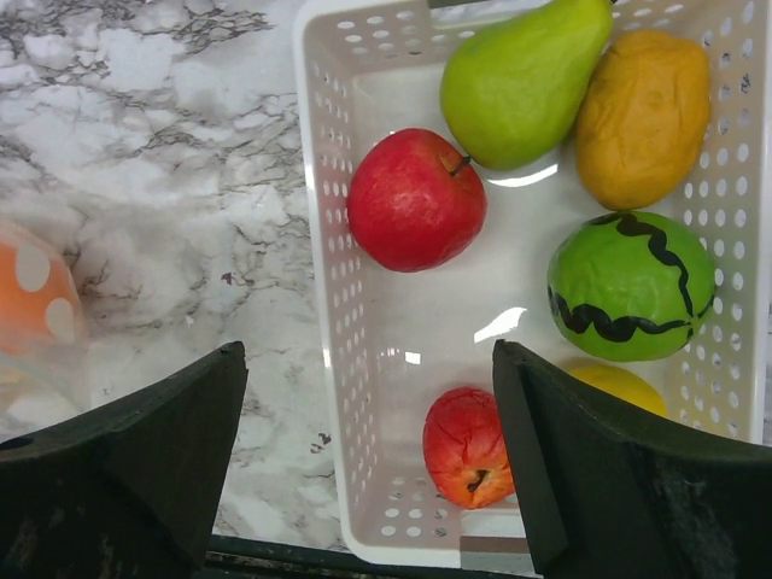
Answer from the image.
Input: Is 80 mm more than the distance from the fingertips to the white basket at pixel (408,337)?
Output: no
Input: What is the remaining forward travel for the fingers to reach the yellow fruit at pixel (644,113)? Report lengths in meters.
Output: 0.128 m more.
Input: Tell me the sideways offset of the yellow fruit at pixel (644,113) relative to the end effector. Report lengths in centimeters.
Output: 12.9 cm to the right or so.
